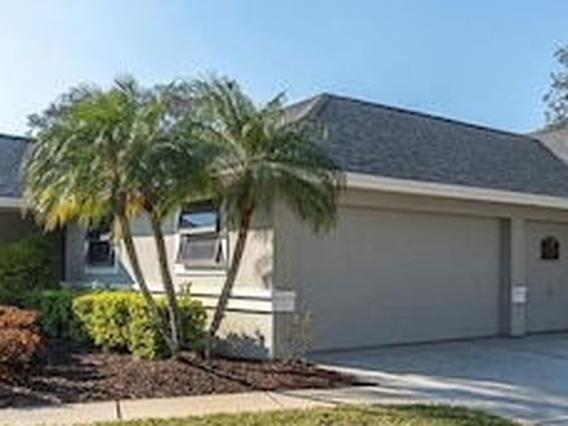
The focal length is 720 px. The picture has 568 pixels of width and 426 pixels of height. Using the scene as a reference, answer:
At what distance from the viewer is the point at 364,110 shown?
1430 centimetres

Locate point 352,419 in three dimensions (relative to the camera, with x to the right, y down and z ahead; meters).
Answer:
(0.71, 2.08, 7.09)

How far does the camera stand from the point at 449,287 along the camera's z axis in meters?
12.9

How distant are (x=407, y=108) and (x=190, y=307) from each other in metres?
7.45

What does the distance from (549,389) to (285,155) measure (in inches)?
178

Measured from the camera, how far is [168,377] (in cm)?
903

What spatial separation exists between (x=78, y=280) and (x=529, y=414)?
434 inches

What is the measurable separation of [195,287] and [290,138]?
3.96 meters

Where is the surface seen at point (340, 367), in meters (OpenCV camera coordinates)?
(0.85, 2.25, 10.32)

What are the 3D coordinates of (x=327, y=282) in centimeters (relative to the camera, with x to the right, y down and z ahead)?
(75, 114, 1154)

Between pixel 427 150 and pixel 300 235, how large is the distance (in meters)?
3.78

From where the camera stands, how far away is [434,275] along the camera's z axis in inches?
502

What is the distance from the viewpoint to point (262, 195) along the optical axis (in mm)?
9366

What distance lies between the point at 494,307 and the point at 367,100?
5004 millimetres

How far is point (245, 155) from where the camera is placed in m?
9.44

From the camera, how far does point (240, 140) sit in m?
9.45

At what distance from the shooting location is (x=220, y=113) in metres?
9.56

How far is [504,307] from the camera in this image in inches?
531
